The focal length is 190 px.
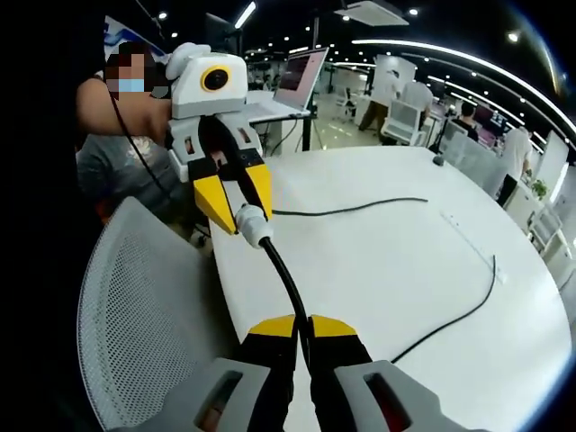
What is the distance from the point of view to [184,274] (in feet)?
0.851

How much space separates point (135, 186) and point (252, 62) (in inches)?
200.19

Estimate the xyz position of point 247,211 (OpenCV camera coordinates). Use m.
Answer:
(-0.035, -0.008, 0.133)

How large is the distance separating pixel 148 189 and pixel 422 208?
0.851 metres

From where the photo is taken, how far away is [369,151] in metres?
0.717

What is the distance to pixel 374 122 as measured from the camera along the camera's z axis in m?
3.279

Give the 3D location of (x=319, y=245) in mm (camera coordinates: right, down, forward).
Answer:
(44, 41, 346)

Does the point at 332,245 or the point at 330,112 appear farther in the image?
the point at 330,112

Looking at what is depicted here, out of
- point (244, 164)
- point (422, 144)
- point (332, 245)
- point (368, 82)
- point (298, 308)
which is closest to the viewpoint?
point (298, 308)

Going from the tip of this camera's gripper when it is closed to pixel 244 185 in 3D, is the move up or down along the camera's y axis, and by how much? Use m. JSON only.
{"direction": "up", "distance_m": 0.094}

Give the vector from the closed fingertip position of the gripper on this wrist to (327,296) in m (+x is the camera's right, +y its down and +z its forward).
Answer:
(0.043, 0.050, 0.146)

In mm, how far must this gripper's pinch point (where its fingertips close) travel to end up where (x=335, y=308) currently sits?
155

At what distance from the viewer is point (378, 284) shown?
0.286 m

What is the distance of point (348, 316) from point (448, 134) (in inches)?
105.93

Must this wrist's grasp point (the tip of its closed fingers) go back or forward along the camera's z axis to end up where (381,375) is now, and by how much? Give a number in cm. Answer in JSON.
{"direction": "back", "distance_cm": 8.1}

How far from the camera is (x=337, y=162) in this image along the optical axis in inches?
23.94

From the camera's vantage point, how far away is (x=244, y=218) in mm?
130

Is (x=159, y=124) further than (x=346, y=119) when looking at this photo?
No

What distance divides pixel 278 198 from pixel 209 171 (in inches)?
12.08

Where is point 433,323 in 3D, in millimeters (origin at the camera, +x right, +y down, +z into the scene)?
(231, 169, 224)

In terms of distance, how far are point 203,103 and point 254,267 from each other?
24.9 cm

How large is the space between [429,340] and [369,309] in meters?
0.127

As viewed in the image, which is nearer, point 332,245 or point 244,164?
point 244,164

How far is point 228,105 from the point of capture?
0.156 m

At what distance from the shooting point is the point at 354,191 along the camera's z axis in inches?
19.04

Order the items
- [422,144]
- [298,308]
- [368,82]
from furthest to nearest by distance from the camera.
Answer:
[368,82], [422,144], [298,308]

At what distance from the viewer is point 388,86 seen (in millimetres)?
2514
